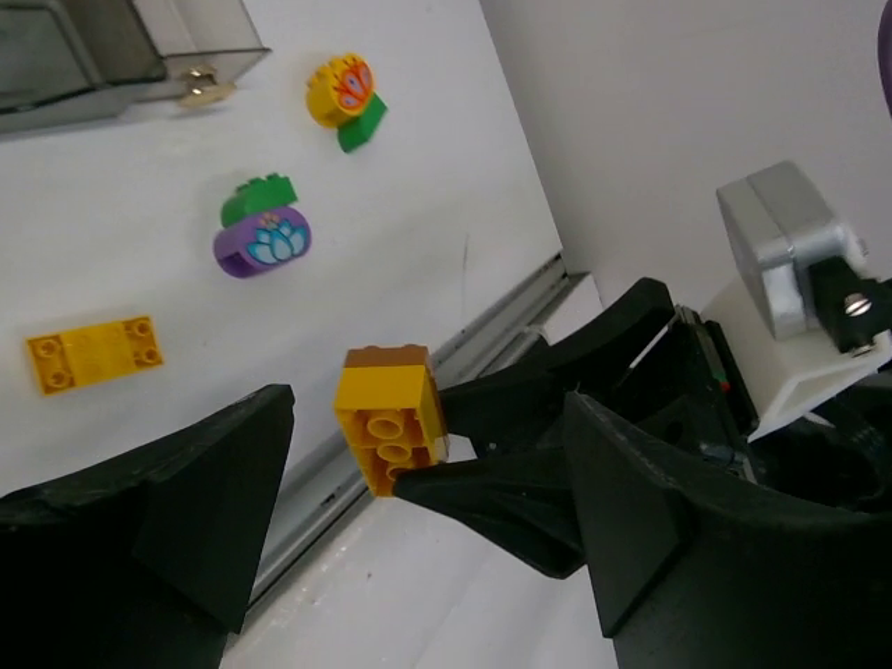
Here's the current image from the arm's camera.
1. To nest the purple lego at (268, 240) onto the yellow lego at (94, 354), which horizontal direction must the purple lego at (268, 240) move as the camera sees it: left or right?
Left
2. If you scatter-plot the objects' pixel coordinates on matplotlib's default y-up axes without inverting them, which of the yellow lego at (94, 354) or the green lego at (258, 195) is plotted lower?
The green lego
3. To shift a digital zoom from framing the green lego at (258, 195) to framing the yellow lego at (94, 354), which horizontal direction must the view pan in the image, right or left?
Left
